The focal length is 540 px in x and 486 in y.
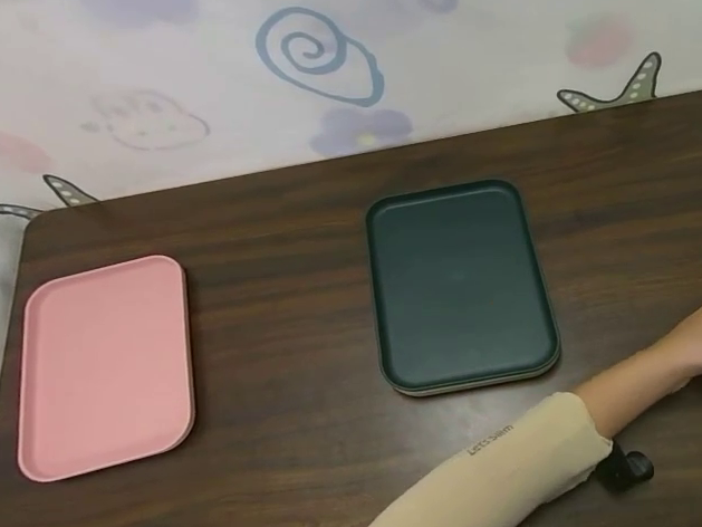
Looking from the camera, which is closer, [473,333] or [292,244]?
[473,333]

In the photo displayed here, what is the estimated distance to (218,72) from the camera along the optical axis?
1.874 feet

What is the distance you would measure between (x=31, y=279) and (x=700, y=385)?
0.74m

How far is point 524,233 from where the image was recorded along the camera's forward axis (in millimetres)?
530

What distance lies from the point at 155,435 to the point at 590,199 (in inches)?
20.20

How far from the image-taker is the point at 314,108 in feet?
2.01

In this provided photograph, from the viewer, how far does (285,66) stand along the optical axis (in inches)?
22.06

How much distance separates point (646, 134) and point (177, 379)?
59.5cm

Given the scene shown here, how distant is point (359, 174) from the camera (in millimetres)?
682

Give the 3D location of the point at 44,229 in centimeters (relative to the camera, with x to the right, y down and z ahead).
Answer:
(-36.2, -4.1, 76.2)

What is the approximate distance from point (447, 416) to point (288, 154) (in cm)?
39.7

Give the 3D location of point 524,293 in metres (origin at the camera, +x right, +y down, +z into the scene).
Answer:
(0.166, 0.031, 0.497)

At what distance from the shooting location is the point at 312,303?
1.979ft

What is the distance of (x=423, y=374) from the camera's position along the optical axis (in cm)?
48.8

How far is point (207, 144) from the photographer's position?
2.192 ft

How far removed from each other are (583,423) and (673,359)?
0.304 ft

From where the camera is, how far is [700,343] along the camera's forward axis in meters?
0.36

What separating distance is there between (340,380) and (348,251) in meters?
0.16

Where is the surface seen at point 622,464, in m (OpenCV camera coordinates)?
(0.205, 0.171, 0.366)
